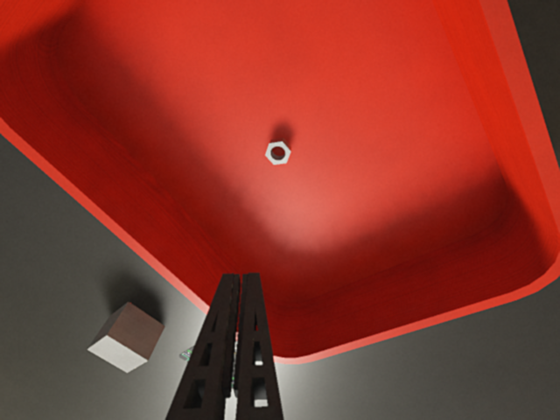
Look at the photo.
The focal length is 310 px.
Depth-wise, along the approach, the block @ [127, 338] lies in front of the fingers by 2.7 inches.
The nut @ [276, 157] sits 3.6 inches from the gripper's fingertips.
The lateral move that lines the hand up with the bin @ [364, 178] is 2.6 inches right.
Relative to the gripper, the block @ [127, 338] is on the left.
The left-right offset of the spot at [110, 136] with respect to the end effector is 3.4 inches left.
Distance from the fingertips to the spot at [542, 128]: 4.8 inches.
